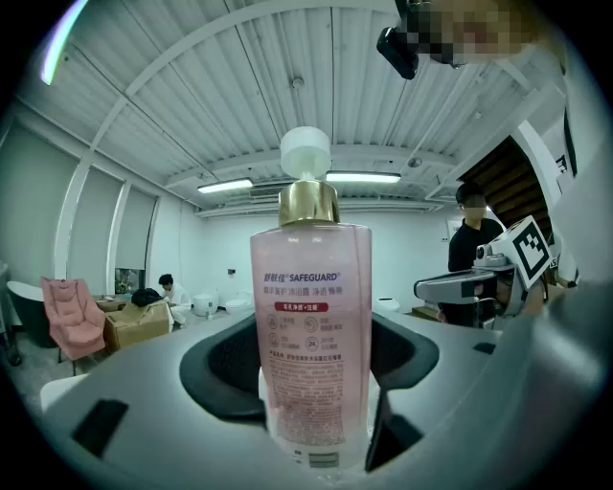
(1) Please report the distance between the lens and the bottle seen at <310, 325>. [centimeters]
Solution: 8 cm
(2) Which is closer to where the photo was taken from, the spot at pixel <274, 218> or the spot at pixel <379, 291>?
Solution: The spot at pixel <379, 291>
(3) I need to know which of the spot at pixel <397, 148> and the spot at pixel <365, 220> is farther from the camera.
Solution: The spot at pixel <365, 220>
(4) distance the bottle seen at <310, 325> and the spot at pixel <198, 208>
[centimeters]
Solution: 446 cm
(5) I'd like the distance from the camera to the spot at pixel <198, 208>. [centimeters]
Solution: 329 cm
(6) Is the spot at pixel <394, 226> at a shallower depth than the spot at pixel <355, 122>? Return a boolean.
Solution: False
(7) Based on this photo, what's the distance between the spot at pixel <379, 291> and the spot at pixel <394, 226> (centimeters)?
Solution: 154 cm
